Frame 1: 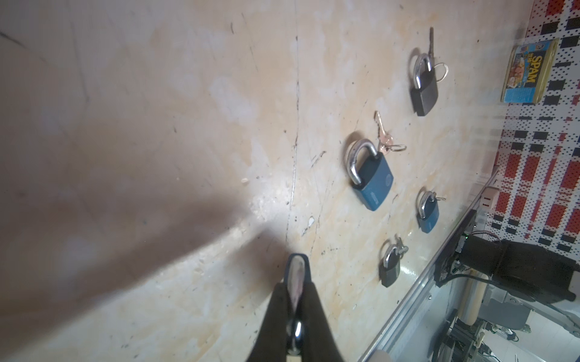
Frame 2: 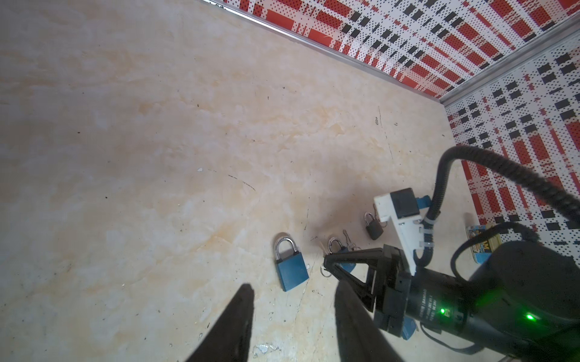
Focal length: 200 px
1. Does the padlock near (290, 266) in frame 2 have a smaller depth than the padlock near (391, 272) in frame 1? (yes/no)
no
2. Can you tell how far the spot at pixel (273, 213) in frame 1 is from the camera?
129 mm
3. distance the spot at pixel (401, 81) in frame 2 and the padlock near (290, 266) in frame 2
678 mm
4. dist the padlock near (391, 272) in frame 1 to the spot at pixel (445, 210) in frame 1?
197 mm
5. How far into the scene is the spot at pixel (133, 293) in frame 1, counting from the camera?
91 mm
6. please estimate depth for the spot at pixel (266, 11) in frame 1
97 mm
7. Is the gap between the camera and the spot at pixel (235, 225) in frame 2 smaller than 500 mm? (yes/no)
yes
